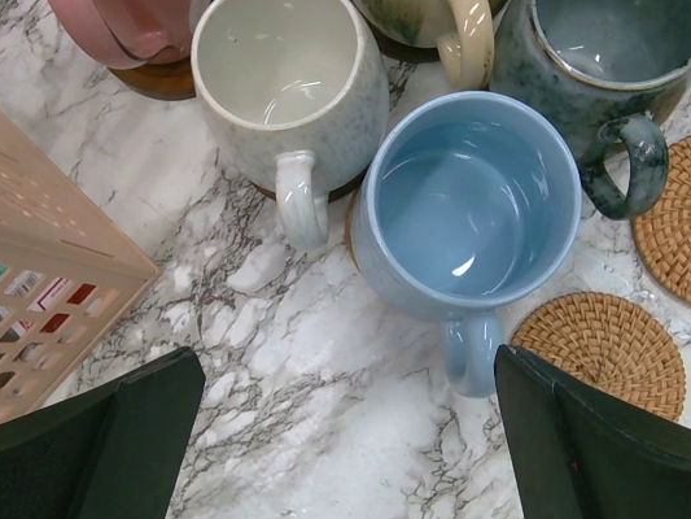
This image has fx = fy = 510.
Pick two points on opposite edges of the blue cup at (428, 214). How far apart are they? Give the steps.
Real span ≈ 8.5 cm
Opposite edges: (365, 180), (547, 279)
Span in the image = √((547 - 365)² + (279 - 180)²) = 207 px
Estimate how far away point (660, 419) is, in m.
0.091
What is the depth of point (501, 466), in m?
0.286
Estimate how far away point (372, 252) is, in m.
0.225
